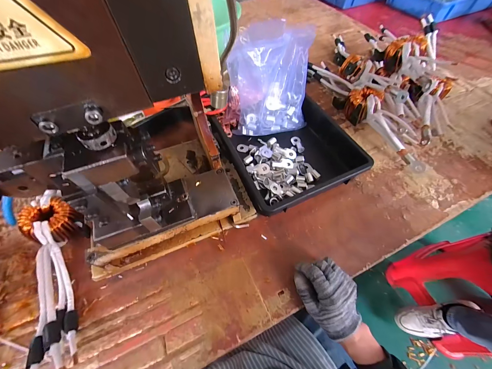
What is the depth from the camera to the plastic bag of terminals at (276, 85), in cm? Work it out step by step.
Opposite edges: (269, 19), (269, 134)
True size across the view: about 24.9 cm
Size in the image = 134 - 19 = 115 px
Focal length: about 210 px
Depth = focal length * true size / size in the image = 210 * 24.9 / 115 = 45.5 cm
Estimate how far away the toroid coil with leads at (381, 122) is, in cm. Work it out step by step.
Opposite edges: (334, 96), (426, 166)
True size across the view: about 28.1 cm
Size in the image = sqrt((426 - 334)^2 + (166 - 96)^2) = 116 px
Depth = focal length * true size / size in the image = 210 * 28.1 / 116 = 50.9 cm
